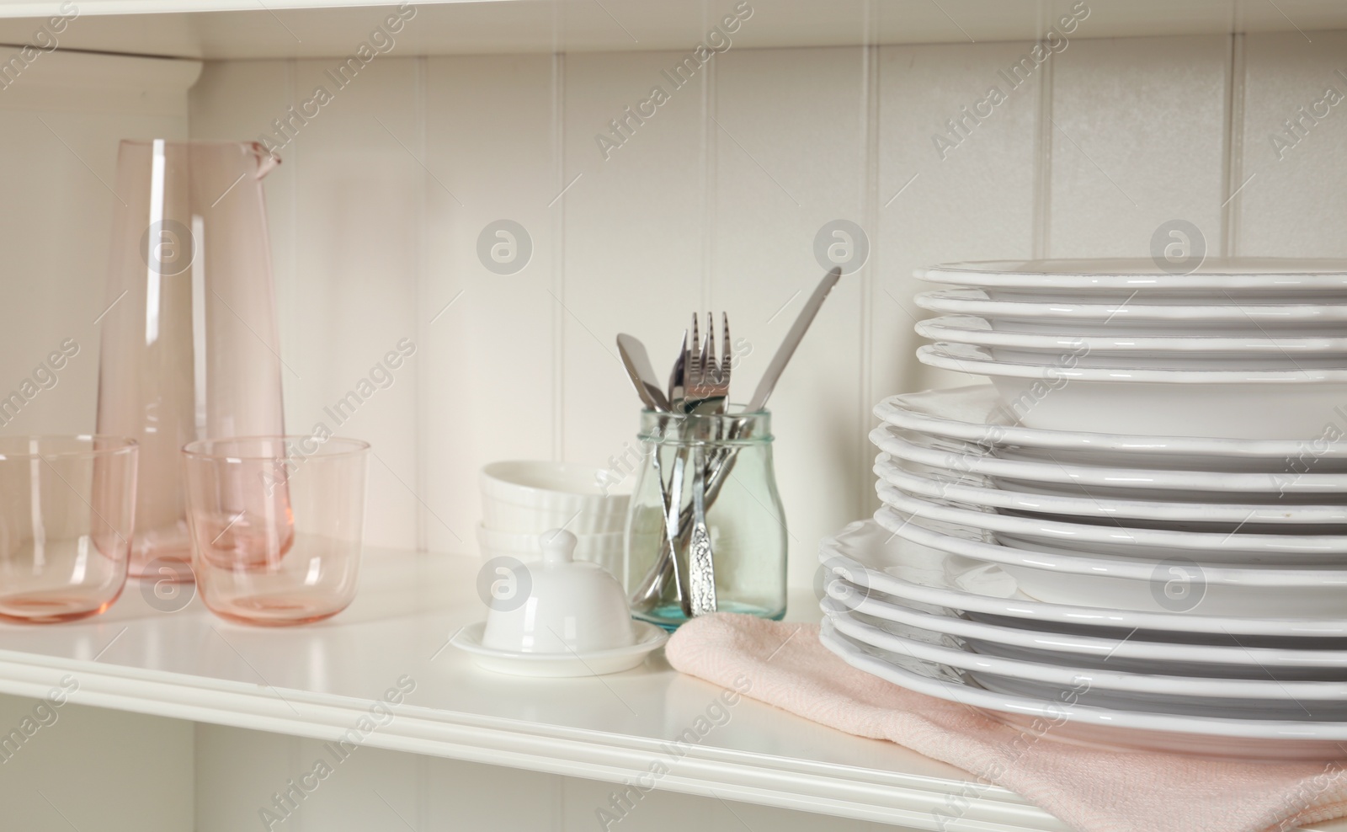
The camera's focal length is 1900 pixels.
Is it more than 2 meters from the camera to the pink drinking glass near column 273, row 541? No
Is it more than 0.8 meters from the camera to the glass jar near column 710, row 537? Yes
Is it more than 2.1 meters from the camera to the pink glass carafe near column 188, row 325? No
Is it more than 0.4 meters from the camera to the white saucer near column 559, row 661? Yes
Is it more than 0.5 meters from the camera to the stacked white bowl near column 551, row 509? Yes
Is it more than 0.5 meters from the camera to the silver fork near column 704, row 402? Yes
